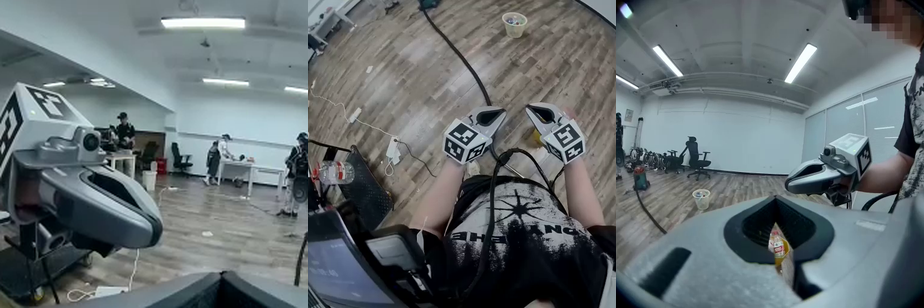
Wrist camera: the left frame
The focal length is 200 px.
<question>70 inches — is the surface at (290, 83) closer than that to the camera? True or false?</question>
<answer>false</answer>
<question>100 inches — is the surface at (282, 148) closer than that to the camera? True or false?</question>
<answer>false</answer>
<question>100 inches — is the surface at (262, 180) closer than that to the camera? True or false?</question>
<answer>false</answer>
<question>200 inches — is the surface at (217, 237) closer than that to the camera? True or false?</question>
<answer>true</answer>
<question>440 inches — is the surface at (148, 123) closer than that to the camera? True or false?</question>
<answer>true</answer>
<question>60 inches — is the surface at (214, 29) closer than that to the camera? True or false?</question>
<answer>false</answer>
